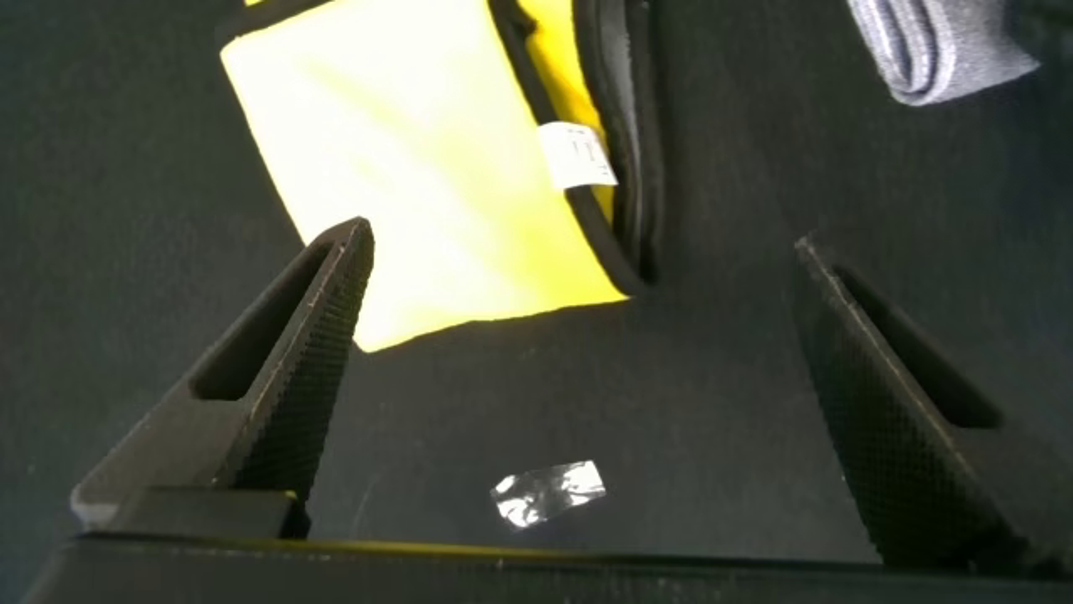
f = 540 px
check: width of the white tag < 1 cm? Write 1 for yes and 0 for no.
0
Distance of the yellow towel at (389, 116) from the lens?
About 20.3 cm.
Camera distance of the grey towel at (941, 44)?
About 21.7 cm.
